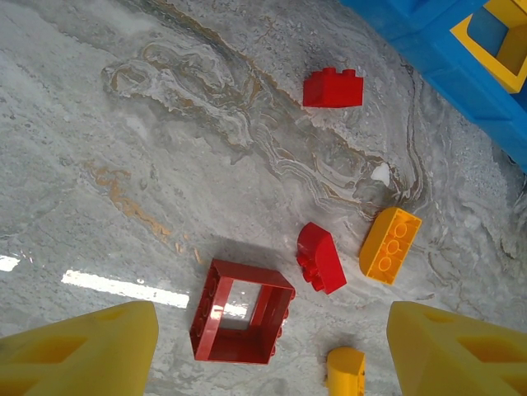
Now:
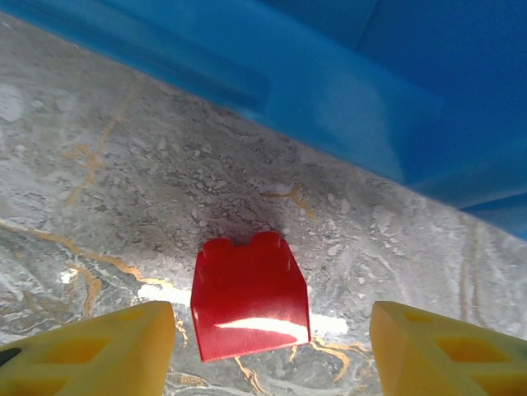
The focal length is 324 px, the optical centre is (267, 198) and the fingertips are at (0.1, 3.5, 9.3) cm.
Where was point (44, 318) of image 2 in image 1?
[230, 100]
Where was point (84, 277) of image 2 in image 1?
[253, 82]
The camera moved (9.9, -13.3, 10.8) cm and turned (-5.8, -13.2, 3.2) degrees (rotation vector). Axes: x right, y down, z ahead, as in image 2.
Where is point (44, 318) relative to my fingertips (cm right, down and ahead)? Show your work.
Same point in image 1: (230, 100)
Lens distortion: small
Corrected for the turn = (230, 100) rotated by (5.8, 13.2, -3.2) degrees = (298, 63)
Shift in y = 63 - 318 = -255 px
Pixels from centre = 63 - 198 = -135 px
Depth = (focal length * move down - pixels from centre * move ahead) / shift = (324 * (-13.3) - (-135) * 10.8) / (-255) = (-4309.2 - (-1458)) / (-255) = -2851.2 / (-255) = 11.2 cm
Right of the camera = (x - centre x) * depth / focal length = (44 - 267) * 11.2 / 324 = -7.7 cm
Down from the camera = (y - centre y) * depth / focal length = (318 - 198) * 11.2 / 324 = 4.1 cm
Offset = (right, down, depth) - fingertips = (-7.7, 4.1, 11.2) - (0.1, 3.5, 9.3) = (-7.8, 0.6, 1.9) cm
Would closing now pinch that exact spot? no
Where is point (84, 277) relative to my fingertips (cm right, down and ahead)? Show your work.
Same point in image 1: (253, 82)
Lens distortion: small
Corrected for the turn = (253, 82) rotated by (5.8, 13.2, -3.2) degrees = (322, 40)
Shift in x = 322 - 84 = 238 px
Pixels from centre = 322 - 267 = 55 px
Depth = (focal length * move right - pixels from centre * move ahead) / shift = (324 * 9.9 - 55 * 10.8) / 238 = (3207.6 - 594) / 238 = 2613.6 / 238 = 11.0 cm
Right of the camera = (x - centre x) * depth / focal length = (84 - 267) * 11.0 / 324 = -6.2 cm
Down from the camera = (y - centre y) * depth / focal length = (277 - 198) * 11.0 / 324 = 2.7 cm
Offset = (right, down, depth) - fingertips = (-6.2, 2.7, 11.0) - (0.1, 3.5, 9.3) = (-6.3, -0.8, 1.7) cm
Would closing now pinch that exact spot? no
